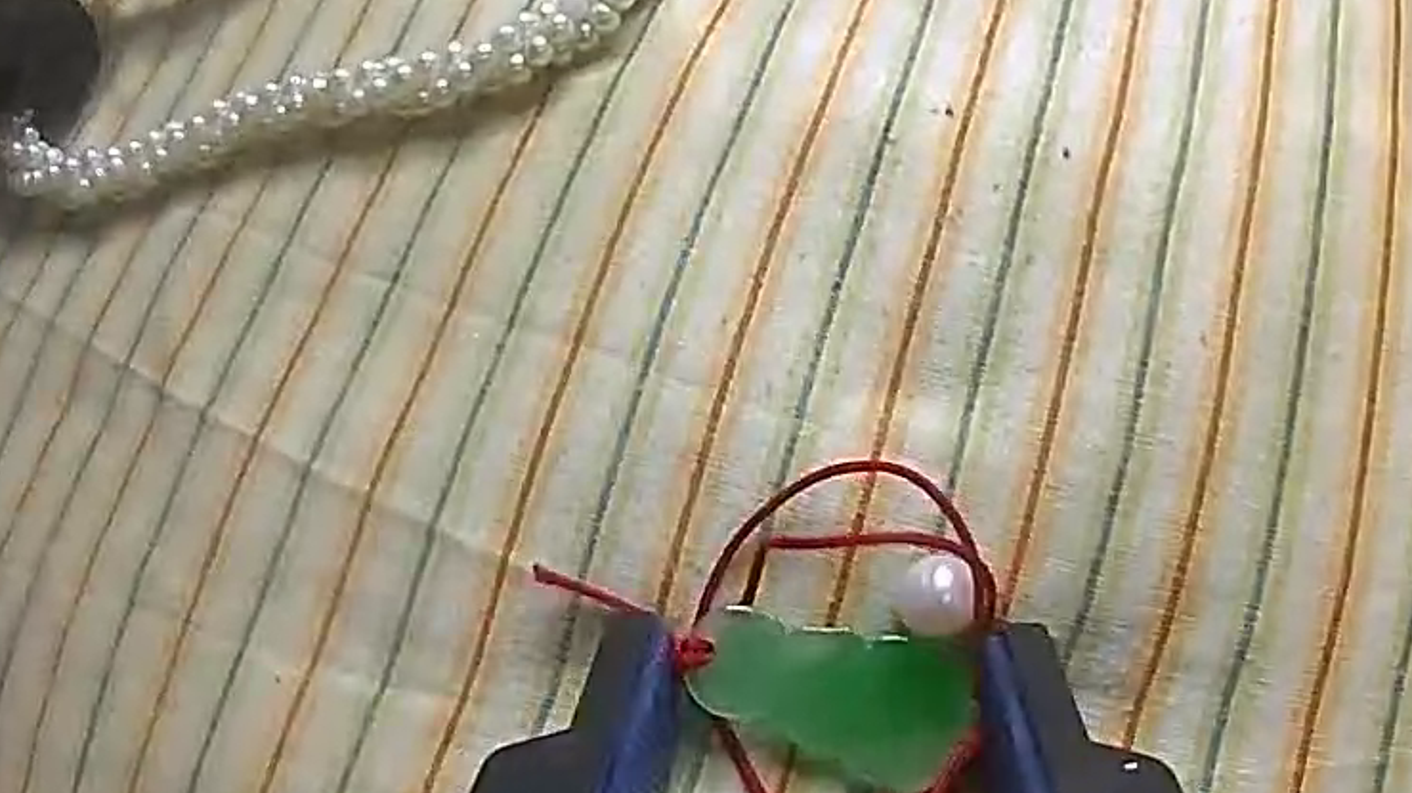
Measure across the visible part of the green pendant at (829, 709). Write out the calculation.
Real span ≈ 1.4 cm
Opposite edges: (821, 764), (843, 628)
Span in pixels = √((843 − 821)² + (764 − 628)²) = 138 px
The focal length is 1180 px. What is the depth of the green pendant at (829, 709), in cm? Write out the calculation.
Depth = focal length × real span / span in pixels = 1180 × 1.4 / 138 = 12.0 cm
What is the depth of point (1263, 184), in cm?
13.7
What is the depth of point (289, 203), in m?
0.149
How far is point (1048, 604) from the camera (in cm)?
12.0
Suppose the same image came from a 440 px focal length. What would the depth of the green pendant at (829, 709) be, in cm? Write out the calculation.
Depth = focal length × real span / span in pixels = 440 × 1.4 / 138 = 4.5 cm
